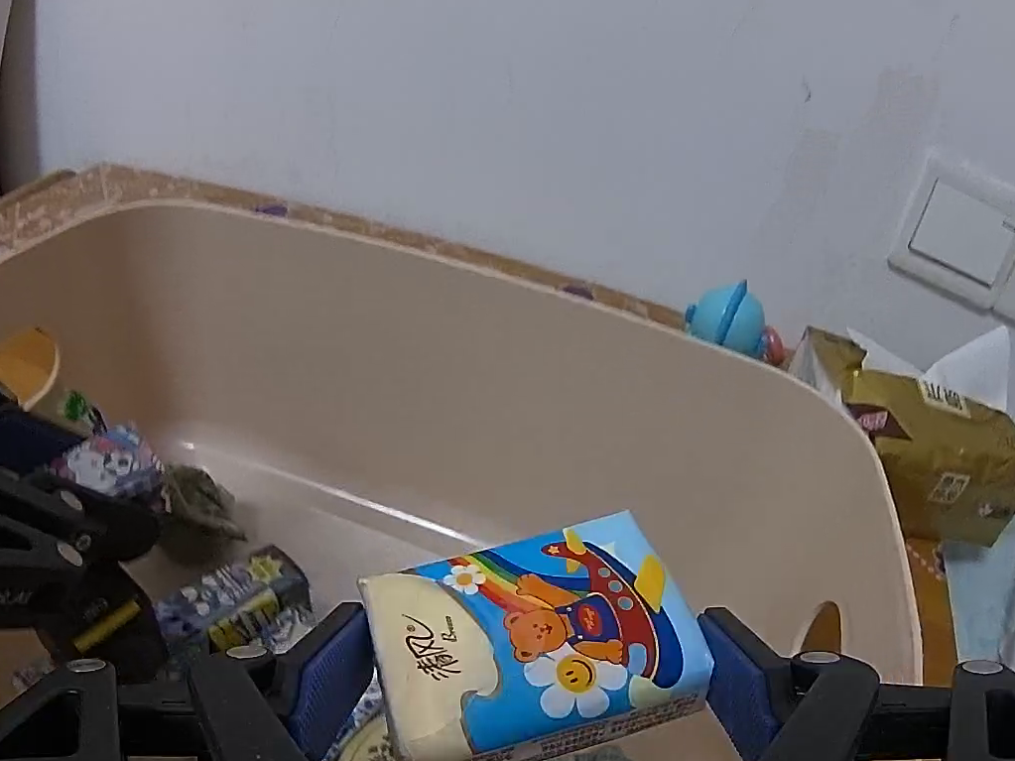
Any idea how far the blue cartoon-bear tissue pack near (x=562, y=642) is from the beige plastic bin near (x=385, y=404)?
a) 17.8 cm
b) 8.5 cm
a
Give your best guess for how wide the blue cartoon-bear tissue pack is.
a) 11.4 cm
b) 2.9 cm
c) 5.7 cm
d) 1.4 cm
c
